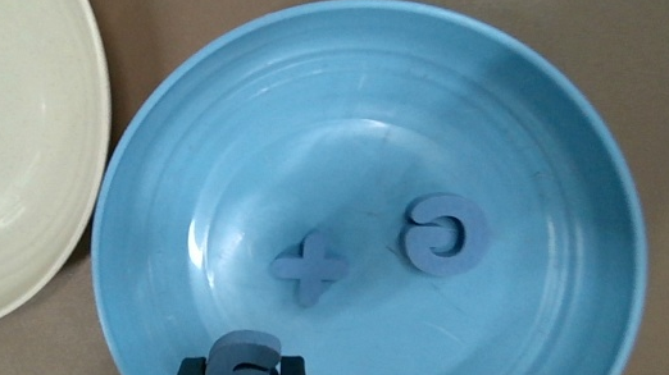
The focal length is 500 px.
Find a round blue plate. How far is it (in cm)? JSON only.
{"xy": [528, 152], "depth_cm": 18.2}
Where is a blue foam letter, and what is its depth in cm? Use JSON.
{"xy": [245, 371], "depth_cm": 13.9}
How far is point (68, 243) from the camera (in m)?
0.192
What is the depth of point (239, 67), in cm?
18.2
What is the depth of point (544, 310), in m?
0.192
